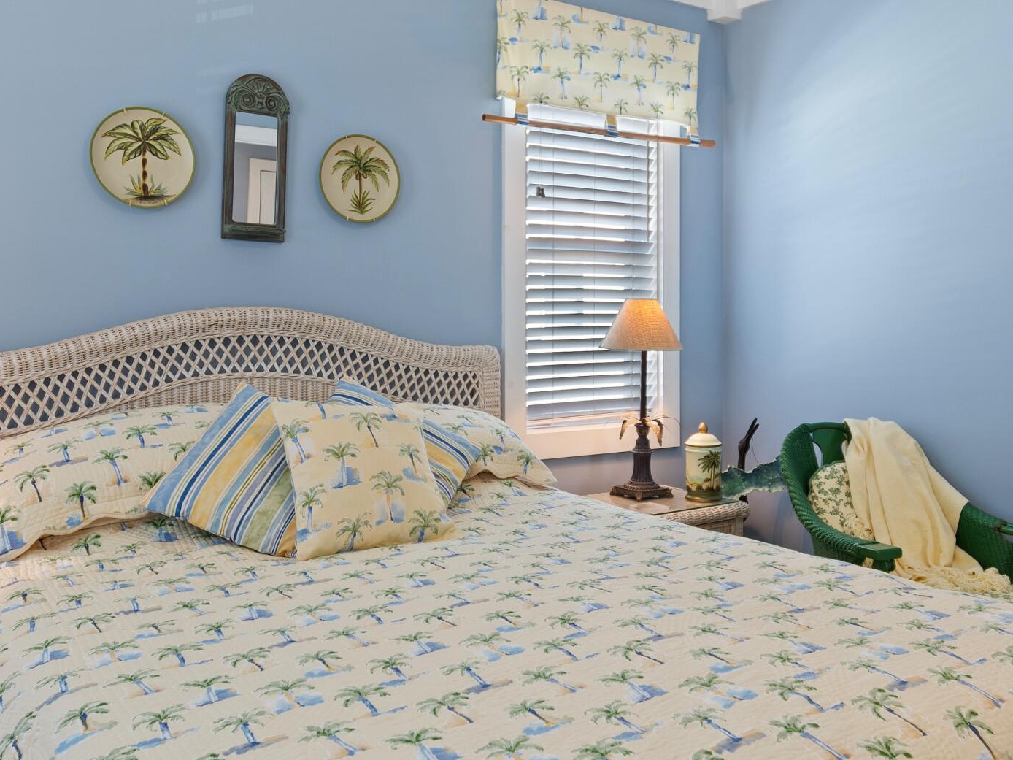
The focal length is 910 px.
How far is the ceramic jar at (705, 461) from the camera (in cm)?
293.0
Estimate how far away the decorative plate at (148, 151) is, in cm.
241.8
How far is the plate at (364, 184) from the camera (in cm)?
276.3
